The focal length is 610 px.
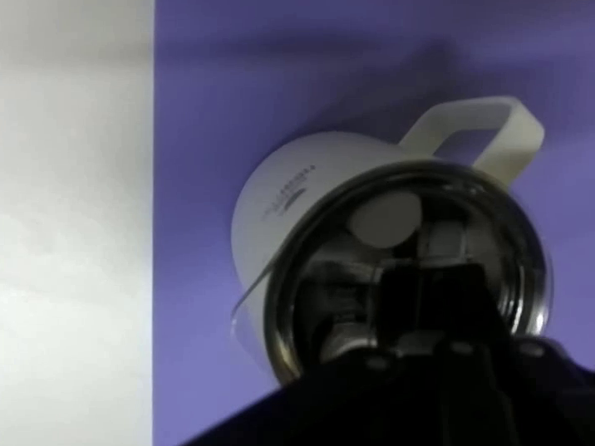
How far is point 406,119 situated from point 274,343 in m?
0.131

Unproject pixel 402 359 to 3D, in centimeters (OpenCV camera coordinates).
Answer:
(2.2, 2.8, 12.2)

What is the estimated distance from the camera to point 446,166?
6.36 inches

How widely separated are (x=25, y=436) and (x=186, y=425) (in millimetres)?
64

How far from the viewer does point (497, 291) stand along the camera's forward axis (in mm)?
176

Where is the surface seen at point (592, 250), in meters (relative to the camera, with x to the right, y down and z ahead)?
(0.146, 0.013, 0.289)

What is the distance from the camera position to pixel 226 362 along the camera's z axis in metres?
0.266

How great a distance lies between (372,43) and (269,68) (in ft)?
0.141

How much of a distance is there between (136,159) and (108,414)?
10.9 centimetres

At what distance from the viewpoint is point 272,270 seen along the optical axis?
0.159 m

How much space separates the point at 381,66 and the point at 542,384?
0.170 meters

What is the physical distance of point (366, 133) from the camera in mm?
255

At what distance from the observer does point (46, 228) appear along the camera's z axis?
0.789 feet

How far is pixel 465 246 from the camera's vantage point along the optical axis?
0.177 metres

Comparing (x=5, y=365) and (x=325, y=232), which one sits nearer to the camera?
(x=325, y=232)

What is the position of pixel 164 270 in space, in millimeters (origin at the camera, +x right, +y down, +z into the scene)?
(-53, 19, 252)

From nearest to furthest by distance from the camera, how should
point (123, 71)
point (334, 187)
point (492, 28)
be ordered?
point (334, 187) → point (123, 71) → point (492, 28)

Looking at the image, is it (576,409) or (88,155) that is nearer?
(576,409)

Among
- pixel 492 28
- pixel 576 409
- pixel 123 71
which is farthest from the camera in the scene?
pixel 492 28

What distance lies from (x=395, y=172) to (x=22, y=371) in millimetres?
178

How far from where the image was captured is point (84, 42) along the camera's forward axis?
228 millimetres

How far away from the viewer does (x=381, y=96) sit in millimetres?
252

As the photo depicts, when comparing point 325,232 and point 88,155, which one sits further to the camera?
point 88,155
